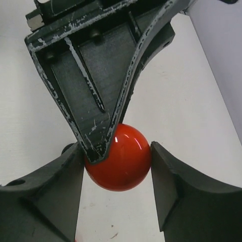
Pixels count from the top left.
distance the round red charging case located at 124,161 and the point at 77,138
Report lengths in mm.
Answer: 35 mm
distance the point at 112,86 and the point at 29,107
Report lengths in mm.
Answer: 280 mm
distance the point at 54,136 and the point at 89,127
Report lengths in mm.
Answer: 251 mm
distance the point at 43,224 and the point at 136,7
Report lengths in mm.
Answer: 115 mm
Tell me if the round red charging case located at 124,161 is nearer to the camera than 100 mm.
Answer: no
